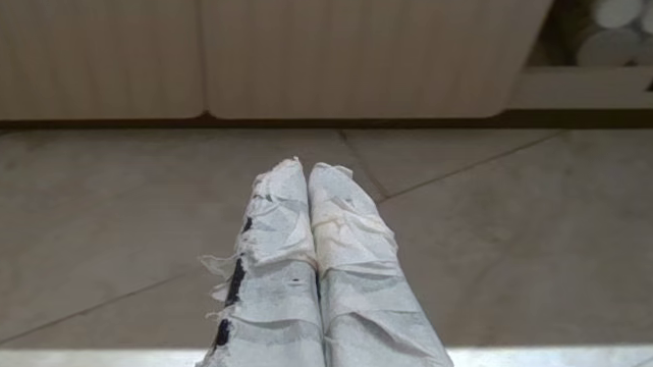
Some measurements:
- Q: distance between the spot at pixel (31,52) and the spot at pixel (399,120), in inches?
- Somewhere around 21.2 inches.
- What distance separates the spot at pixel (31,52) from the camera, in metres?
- 0.817 metres.
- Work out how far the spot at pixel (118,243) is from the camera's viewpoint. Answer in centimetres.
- The camera is 86.1 centimetres from the spot at pixel (118,243).
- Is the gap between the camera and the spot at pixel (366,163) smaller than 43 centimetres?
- no
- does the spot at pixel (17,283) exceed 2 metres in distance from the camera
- no
